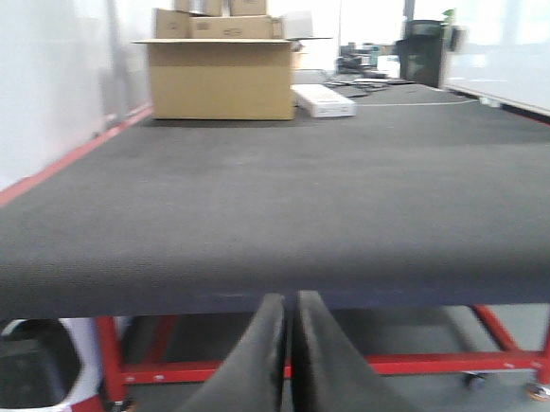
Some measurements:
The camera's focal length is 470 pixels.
Q1. Tell me how wide the large cardboard box at pixel (225,80) is. [meters]
A1. 0.25 meters

Q2. What's your best estimate of how long the large cardboard box at pixel (225,80) is? [meters]
A2. 0.44 meters

Q3. depth from camera for the large cardboard box at pixel (225,80)
[meters]
A3. 1.49 meters

